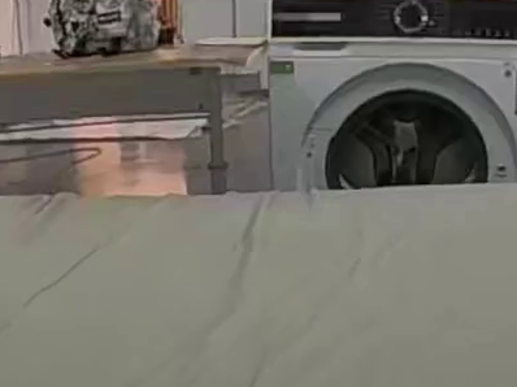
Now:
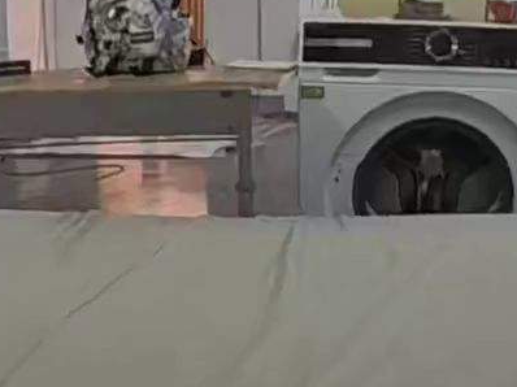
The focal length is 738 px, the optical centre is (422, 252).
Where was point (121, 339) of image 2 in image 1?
[85, 321]
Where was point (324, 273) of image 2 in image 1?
[289, 248]
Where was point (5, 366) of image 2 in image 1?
out of view
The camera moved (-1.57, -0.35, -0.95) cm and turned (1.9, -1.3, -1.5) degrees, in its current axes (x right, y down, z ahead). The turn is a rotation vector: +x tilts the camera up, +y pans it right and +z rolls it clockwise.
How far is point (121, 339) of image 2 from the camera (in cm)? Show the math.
Match in image 1: (85, 321)
Lens distortion: too large to triangulate
Estimated depth ≈ 60.1 cm
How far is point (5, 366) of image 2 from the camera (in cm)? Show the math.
Match in image 1: out of view, so can't triangulate
Estimated depth ≈ 53.8 cm
